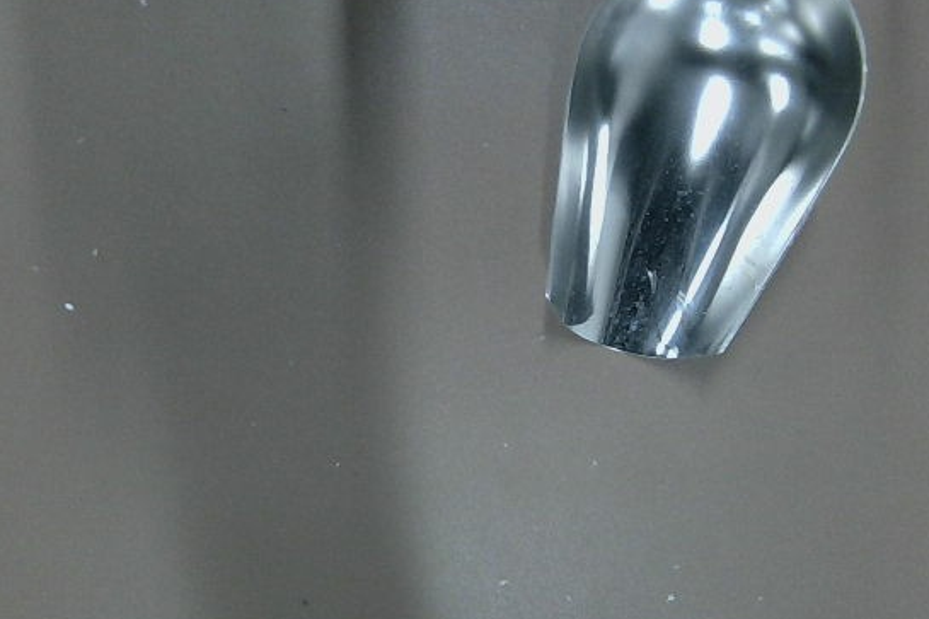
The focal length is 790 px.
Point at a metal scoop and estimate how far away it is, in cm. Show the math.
Location: (718, 92)
Endpoints: (569, 103), (833, 166)
Span in the image = √((833 - 569)² + (166 - 103)²) = 271 px
Actual span ≈ 9.5 cm
Depth = focal length × actual span / span in the image = 790 × 9.5 / 271 = 27.7 cm
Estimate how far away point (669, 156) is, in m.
0.282
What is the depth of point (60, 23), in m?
0.296
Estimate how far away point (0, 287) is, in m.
0.304
